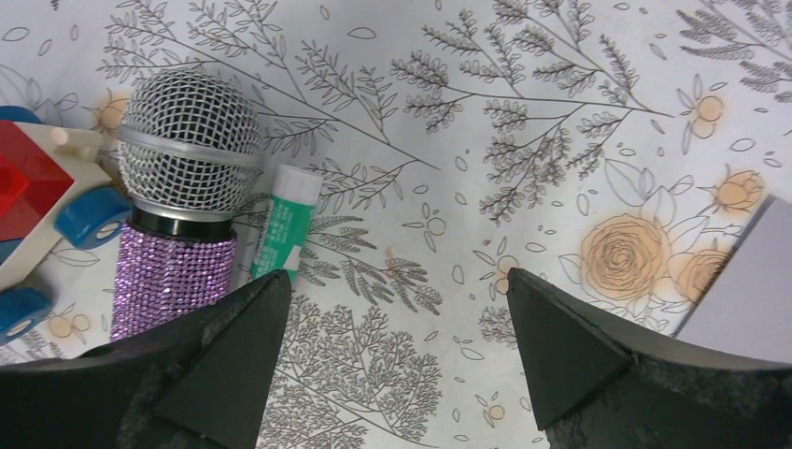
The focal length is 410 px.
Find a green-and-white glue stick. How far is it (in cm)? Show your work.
Position in the image: (298, 184)
Opposite edges: (265, 220), (307, 231)
Size in the image = √((307 − 265)² + (231 − 220)²) = 43 px
True size ≈ 1.8 cm
Distance = focal length × true size ÷ size in the image = 410 × 1.8 ÷ 43 = 17.2 cm
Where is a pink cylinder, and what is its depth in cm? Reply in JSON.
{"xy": [172, 271], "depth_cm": 14.5}
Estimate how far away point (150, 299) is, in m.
0.145
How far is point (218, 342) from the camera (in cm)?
9.2
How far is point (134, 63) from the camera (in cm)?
17.5
